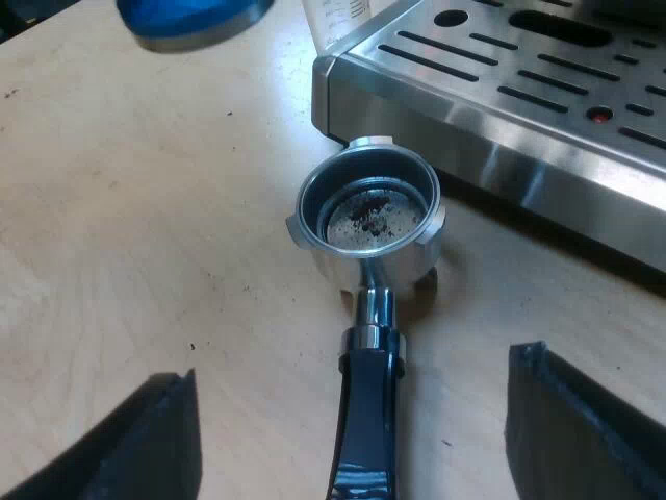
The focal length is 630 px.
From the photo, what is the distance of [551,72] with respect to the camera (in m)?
0.305

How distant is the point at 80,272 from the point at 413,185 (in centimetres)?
20.0

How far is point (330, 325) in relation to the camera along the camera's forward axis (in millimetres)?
300

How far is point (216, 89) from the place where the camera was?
0.463m

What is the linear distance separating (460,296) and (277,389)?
9.5 centimetres

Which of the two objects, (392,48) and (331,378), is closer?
(331,378)

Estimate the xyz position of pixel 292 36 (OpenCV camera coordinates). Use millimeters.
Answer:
(-38, -173, 493)

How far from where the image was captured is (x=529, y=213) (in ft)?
0.976

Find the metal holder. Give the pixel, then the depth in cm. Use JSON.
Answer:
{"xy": [366, 223], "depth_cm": 27.6}

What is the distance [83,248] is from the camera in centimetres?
37.2

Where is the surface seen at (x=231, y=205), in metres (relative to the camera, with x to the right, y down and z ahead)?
(-0.065, -0.033, 0.373)

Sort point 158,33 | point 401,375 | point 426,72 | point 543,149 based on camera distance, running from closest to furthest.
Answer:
point 158,33 → point 401,375 → point 543,149 → point 426,72

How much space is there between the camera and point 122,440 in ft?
0.277

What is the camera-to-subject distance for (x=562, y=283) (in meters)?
0.292

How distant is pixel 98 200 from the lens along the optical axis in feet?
1.313

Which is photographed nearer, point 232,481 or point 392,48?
point 232,481

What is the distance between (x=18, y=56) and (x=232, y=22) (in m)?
0.465

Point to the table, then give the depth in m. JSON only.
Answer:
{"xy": [124, 261], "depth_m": 0.357}

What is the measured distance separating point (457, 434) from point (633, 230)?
4.23 inches

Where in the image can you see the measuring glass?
(338, 20)
